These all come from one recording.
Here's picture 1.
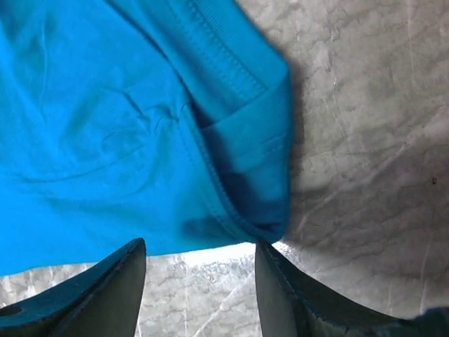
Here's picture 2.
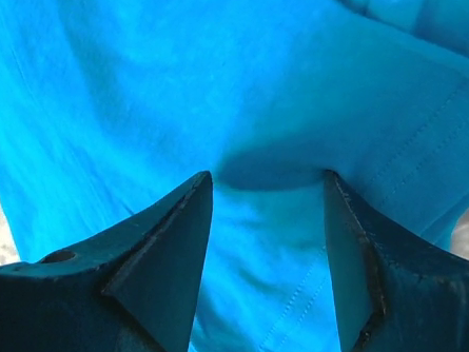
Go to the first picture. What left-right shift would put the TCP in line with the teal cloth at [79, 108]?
62 mm to the left
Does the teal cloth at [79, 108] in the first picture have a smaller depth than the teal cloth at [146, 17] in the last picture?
No
